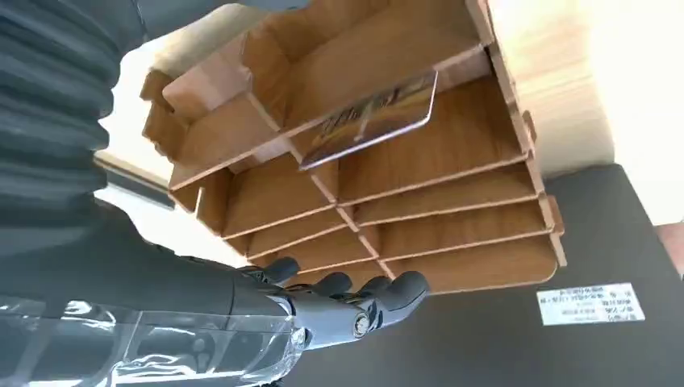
Estimate the real-world distance between the card located at <372, 118> and the spot at <273, 82>. [millimetres] Tell me briefly.
Straight line: 72 millimeters.
What depth would a depth sensor at the camera report for the card located at <372, 118> in millimetres? Tell me briefly.
Maybe 133 millimeters.
What depth does the camera see the spot at <414, 184> at in millimetres? Tell me briefly.
176 millimeters.
Quick one: depth of the spot at <256, 174> in millimetres? Answer in a sentence.
That's 261 millimeters.
How far away from the viewer does the spot at <509, 22> sit in millimetres? Tell me briefly.
About 207 millimeters from the camera.
distance from the spot at <256, 174> to the spot at <414, 184> in millimetres? Answer in a sentence.
That's roughly 132 millimeters.
